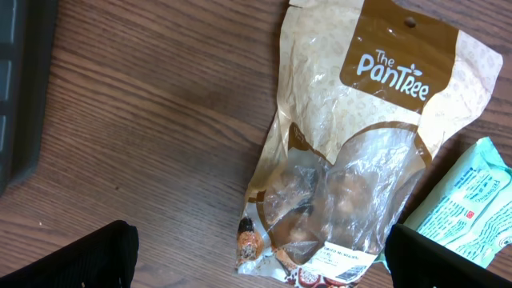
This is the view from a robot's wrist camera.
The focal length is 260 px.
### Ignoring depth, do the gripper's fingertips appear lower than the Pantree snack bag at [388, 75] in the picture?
yes

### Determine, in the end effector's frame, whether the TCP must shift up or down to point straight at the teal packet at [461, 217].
down

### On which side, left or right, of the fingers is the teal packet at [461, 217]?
right

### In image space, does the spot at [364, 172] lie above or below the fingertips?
above

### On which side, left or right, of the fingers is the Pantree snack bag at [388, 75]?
right

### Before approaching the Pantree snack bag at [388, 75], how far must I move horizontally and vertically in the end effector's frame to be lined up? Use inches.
right 3.2, up 1.6

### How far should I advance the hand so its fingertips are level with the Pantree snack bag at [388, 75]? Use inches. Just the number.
3.5

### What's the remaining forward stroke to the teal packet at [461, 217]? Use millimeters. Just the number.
74

